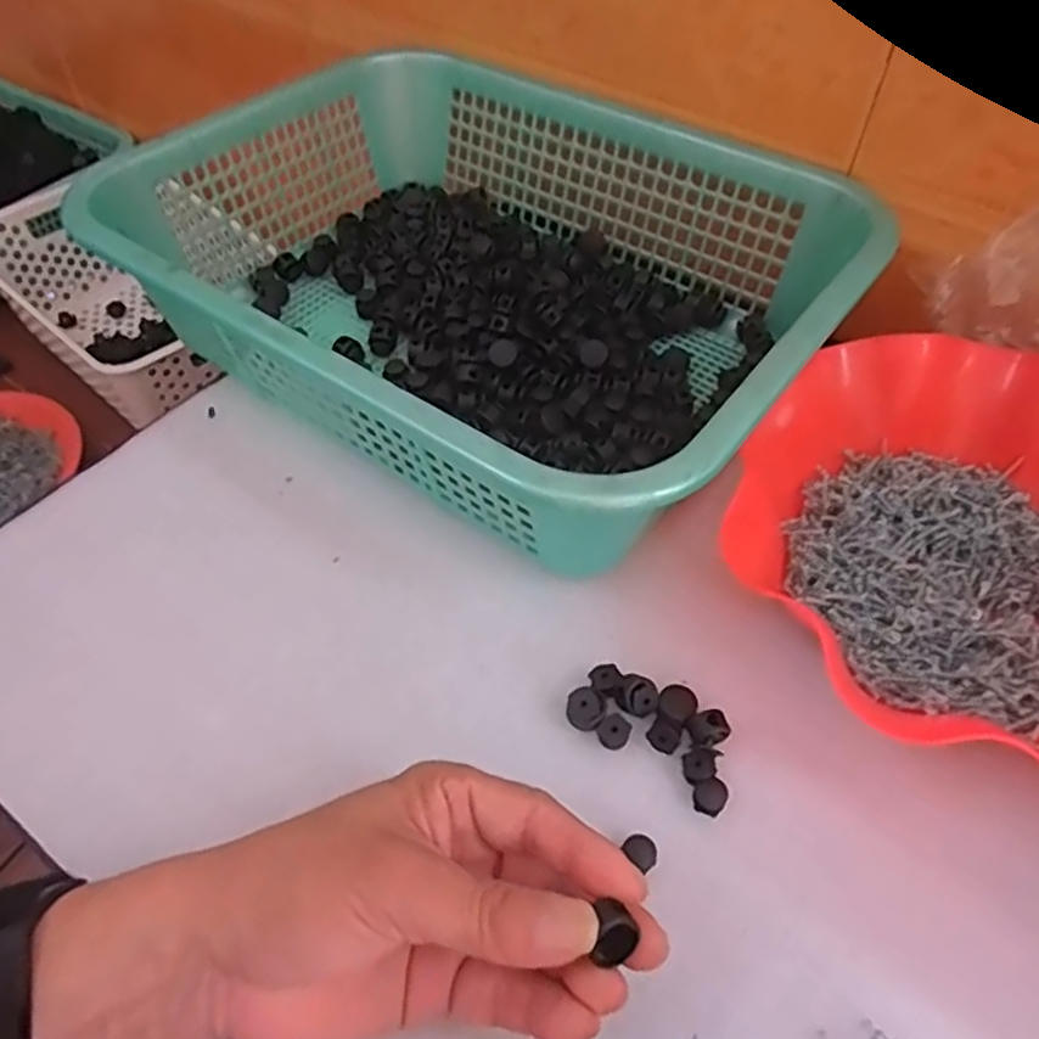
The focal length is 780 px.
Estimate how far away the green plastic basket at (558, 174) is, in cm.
44.5
